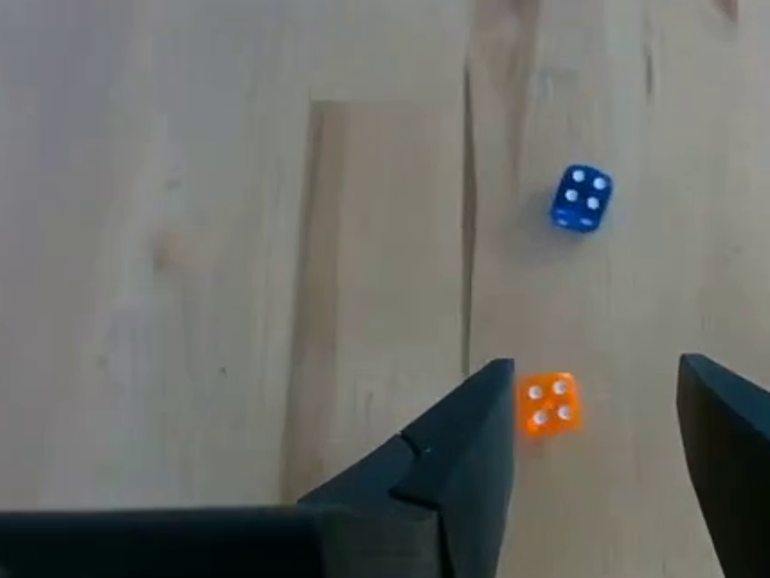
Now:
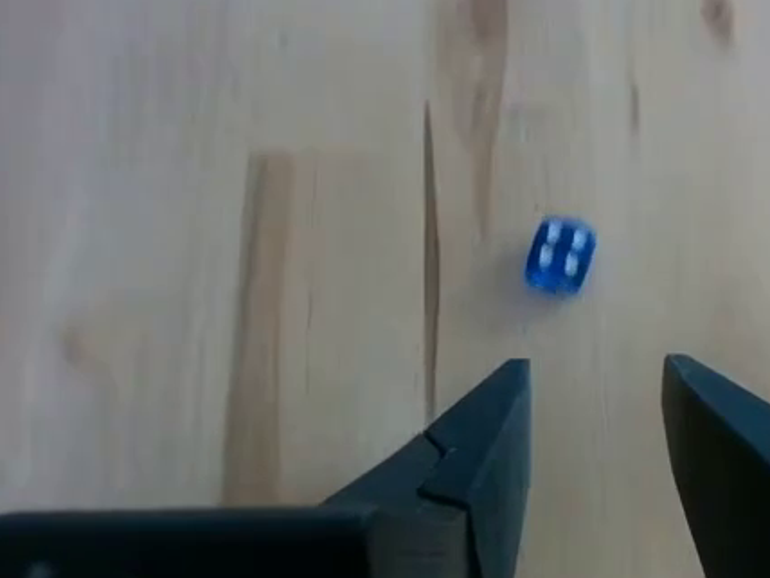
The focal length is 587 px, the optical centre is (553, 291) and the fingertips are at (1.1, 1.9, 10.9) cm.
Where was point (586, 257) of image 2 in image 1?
[605, 200]
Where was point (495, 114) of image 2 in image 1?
[527, 74]
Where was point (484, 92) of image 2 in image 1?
[518, 53]
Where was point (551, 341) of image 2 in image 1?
[574, 271]
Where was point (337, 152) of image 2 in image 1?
[386, 102]
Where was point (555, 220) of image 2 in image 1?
[578, 168]
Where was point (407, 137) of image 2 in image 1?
[447, 92]
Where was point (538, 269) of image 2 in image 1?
[564, 208]
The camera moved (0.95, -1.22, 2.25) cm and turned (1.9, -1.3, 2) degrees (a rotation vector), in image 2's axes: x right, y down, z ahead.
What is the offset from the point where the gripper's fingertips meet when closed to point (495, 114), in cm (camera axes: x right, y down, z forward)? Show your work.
Same point in image 1: (527, 74)
Lens distortion: small
With the camera's turn undone = (527, 74) rotated by (-1.9, 1.3, -2) degrees = (533, 97)
Disparity in x = 533 - 495 = 38 px
Pixels from centre = 533 - 553 = -20 px
Depth = (focal length * move right - pixels from centre * move ahead) / disparity = (587 * 0.95 - (-20) * 2.25) / 38 = (557.65 - (-45)) / 38 = 602.65 / 38 = 15.9 cm
Right of the camera = (x - centre x) * depth / focal length = (495 - 553) * 15.9 / 587 = -1.6 cm
Down from the camera = (y - centre y) * depth / focal length = (114 - 291) * 15.9 / 587 = -4.8 cm
From the fingertips = (right, down, depth) - fingertips = (-1.6, -4.8, 15.9) - (1.1, 1.9, 10.9) = (-2.7, -6.7, 5.0) cm
If I closed now, would that point be between the fingertips? no
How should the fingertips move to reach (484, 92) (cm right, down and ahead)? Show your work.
Same point in image 1: (518, 53)
Lens distortion: small
With the camera's turn undone = (518, 53) rotated by (-1.9, 1.3, -2) degrees = (524, 77)
Disparity in x = 524 - 484 = 40 px
Pixels from centre = 524 - 553 = -29 px
Depth = (focal length * move right - pixels from centre * move ahead) / disparity = (587 * 0.95 - (-29) * 2.25) / 40 = (557.65 - (-65.25)) / 40 = 622.9 / 40 = 15.6 cm
Right of the camera = (x - centre x) * depth / focal length = (484 - 553) * 15.6 / 587 = -1.8 cm
Down from the camera = (y - centre y) * depth / focal length = (92 - 291) * 15.6 / 587 = -5.3 cm
From the fingertips = (right, down, depth) - fingertips = (-1.8, -5.3, 15.6) - (1.1, 1.9, 10.9) = (-2.9, -7.2, 4.7) cm
If I closed now, would that point be between the fingertips? no
